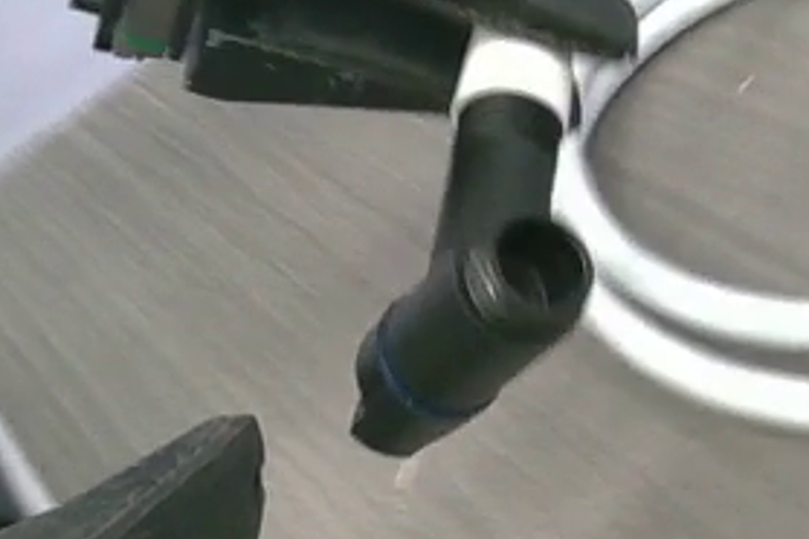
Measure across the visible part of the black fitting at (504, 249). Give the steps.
True size ≈ 6.6 cm
Edges: (418, 450), (560, 123)
Size in the image = √((560 - 418)² + (450 - 123)²) = 357 px
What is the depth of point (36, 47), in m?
0.612
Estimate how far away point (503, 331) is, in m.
0.176
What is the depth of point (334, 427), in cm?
38.4
